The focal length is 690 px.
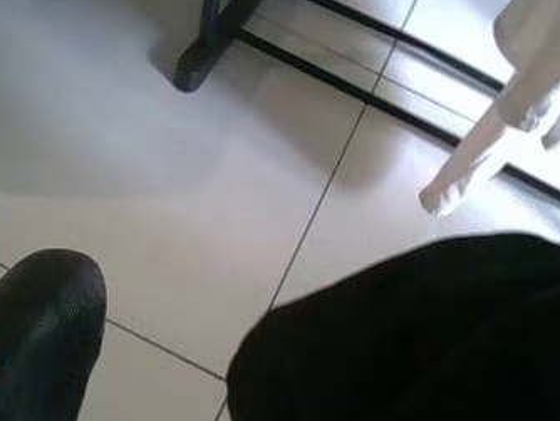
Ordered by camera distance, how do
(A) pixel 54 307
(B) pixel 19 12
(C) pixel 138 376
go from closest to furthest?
(A) pixel 54 307, (C) pixel 138 376, (B) pixel 19 12

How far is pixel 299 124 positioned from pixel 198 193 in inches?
7.02

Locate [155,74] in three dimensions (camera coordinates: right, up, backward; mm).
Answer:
(-166, 178, -891)

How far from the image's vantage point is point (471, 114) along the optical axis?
100.1 cm

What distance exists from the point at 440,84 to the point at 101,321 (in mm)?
982

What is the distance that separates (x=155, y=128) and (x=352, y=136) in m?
0.263

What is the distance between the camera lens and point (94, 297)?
0.094 metres

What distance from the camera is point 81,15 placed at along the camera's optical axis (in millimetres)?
914

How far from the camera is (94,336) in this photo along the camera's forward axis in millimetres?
94

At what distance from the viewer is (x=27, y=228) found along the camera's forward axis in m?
0.744

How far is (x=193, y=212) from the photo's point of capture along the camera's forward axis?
0.801 metres

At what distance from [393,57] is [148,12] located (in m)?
0.365

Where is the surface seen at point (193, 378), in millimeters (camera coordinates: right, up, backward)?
(-92, -176, -697)

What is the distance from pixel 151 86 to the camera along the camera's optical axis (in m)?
0.879

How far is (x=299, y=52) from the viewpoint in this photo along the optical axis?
38.60 inches

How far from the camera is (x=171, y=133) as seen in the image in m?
0.851

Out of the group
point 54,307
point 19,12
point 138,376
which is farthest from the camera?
point 19,12

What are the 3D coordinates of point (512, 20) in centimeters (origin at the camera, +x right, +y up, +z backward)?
(27.5, 22.5, -82.0)

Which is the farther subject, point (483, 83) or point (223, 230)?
point (483, 83)

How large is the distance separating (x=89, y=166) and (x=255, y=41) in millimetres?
295

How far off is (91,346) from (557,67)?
679 millimetres

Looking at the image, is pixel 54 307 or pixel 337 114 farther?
pixel 337 114

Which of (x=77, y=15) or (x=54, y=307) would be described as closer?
(x=54, y=307)
